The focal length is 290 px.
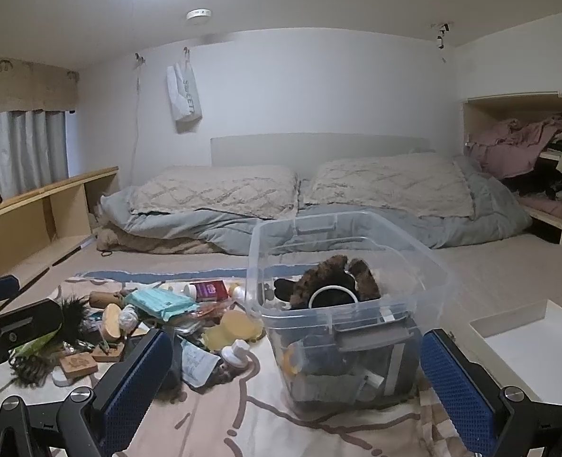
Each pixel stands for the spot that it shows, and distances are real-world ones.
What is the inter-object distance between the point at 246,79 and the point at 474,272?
1.297m

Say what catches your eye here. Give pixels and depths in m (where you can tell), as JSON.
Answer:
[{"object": "white shallow tray", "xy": [552, 352]}, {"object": "red box", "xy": [211, 288], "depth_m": 0.689}, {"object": "teal wipes pack", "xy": [158, 302], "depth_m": 0.546}, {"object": "clear plastic bin", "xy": [418, 252]}]

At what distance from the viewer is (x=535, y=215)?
891 mm

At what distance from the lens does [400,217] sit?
3.342 ft

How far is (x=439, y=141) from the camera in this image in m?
1.405

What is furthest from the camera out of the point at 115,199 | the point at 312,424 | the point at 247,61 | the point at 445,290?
the point at 247,61

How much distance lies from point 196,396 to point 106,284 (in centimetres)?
52.5

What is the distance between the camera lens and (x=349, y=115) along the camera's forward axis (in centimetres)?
138.1

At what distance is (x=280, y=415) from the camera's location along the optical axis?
357 mm

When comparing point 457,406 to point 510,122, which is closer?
point 457,406

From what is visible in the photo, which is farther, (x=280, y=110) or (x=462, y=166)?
(x=280, y=110)

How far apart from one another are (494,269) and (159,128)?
1.585m

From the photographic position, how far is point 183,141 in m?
1.410

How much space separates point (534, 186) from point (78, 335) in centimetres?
176.2

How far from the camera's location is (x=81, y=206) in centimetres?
114.2

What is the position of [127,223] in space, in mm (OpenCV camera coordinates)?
(-591, -27, 1020)

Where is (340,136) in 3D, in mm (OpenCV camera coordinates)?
(293, -463, 1402)

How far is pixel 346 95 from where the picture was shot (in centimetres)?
135.2
